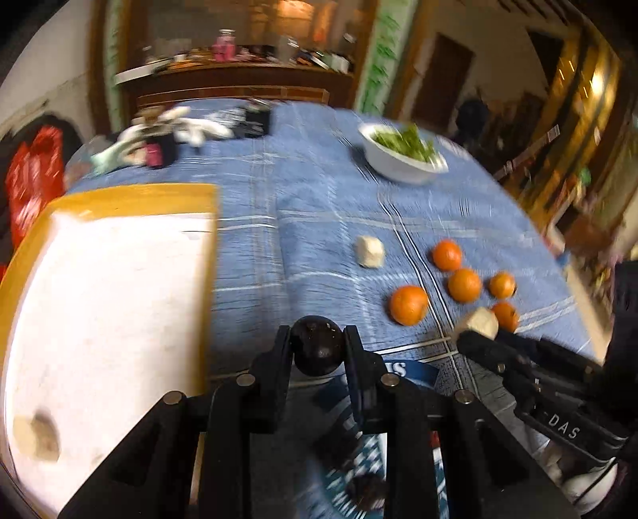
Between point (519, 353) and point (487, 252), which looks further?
point (487, 252)

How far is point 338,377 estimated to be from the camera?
6.06 inches

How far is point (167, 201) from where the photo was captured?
0.653ft

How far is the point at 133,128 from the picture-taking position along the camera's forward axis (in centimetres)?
23.8

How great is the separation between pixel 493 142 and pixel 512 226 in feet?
10.756

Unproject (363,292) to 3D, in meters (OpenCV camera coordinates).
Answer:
(0.038, 0.020, 0.203)

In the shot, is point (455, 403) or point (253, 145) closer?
point (455, 403)

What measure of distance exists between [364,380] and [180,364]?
0.123 metres

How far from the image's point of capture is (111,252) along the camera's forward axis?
6.77 inches

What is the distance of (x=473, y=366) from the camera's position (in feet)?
0.565

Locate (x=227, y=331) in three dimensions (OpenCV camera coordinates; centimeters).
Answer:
(-6.4, 4.4, 16.1)

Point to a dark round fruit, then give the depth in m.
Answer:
[317, 350], 0.105 m

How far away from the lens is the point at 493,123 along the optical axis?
2.246 metres

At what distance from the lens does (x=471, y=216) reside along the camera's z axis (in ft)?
1.088

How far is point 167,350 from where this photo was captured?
13.8 centimetres

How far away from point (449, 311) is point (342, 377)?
123 mm

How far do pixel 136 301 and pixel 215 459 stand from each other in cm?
16.3

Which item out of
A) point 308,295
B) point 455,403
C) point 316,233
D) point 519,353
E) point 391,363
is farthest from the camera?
point 316,233

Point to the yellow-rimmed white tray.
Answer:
(100, 304)
